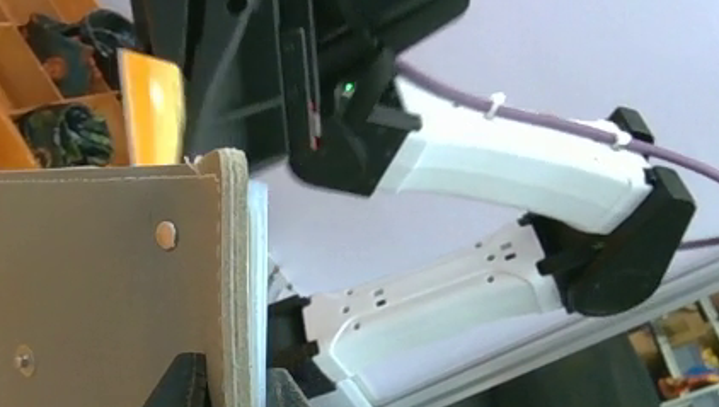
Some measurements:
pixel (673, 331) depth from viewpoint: 576 centimeters
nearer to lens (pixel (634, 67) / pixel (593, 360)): pixel (634, 67)
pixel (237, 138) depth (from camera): 28 centimeters
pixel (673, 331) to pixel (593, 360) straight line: 335 centimeters
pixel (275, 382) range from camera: 12 centimeters
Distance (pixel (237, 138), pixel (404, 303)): 33 centimeters
